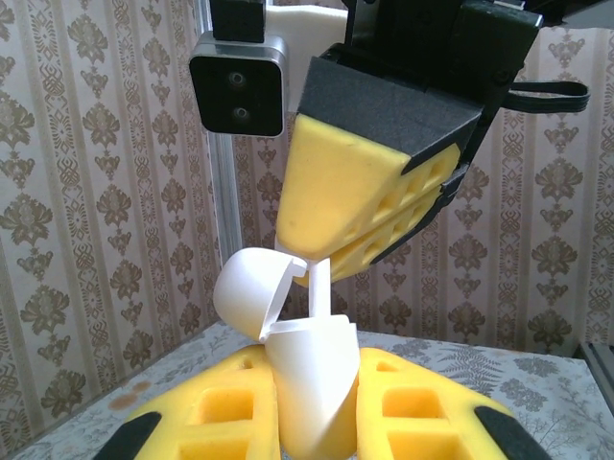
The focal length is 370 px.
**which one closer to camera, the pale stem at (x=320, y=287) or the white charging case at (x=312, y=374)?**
the white charging case

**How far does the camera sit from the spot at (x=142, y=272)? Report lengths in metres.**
0.705 metres

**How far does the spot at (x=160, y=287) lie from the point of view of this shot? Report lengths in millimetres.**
745 millimetres

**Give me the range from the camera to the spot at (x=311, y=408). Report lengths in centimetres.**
7.1 centimetres

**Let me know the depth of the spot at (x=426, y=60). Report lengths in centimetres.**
12.9 centimetres

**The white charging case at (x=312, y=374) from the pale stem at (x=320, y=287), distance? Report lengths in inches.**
1.3 inches

